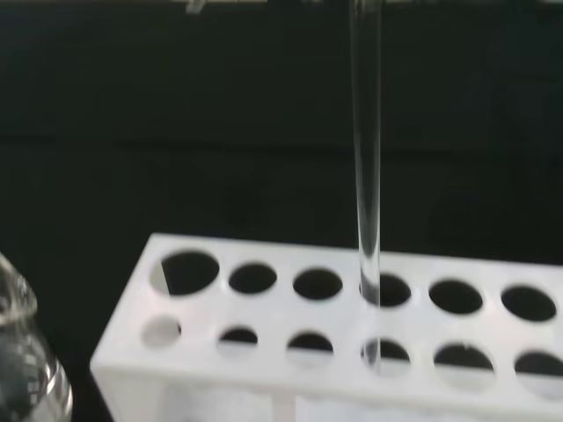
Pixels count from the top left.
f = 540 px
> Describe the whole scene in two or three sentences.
A white rack with two rows of round holes stands against a dark background. A clear, thin rod or tube extends vertically down over the rack from the top of the view. Part of a clear, shiny vessel shows at the left edge.
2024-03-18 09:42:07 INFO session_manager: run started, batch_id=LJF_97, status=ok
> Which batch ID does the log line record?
The log line records the batch ID LJF_97.
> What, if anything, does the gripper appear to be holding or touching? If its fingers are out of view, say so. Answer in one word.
Unclear
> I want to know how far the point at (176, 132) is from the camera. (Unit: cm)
48.7
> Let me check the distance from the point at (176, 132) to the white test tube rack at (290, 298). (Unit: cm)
30.1
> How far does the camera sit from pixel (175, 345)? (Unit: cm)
20.9
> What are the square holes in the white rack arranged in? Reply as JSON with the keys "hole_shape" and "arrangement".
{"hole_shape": "round, not square", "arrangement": "two rows"}
